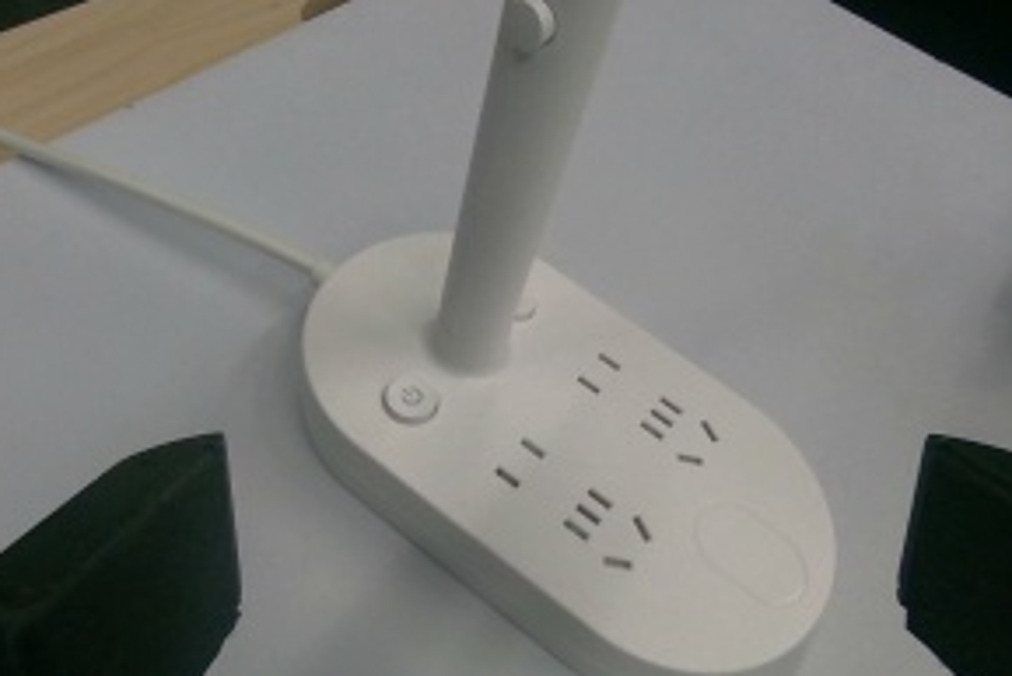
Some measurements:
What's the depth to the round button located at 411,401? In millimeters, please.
about 220 mm
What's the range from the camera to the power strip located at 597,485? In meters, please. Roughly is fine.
about 0.22 m
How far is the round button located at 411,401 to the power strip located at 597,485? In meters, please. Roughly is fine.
about 0.06 m
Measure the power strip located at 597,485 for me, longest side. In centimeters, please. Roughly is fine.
about 18 cm
